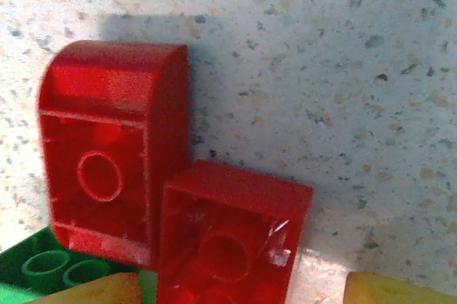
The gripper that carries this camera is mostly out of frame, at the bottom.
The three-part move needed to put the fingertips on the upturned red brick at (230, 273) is 0.3 centimetres left, 0.9 centimetres up and 0.3 centimetres back.
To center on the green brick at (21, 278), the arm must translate left.
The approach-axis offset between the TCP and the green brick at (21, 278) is 1.6 centimetres.
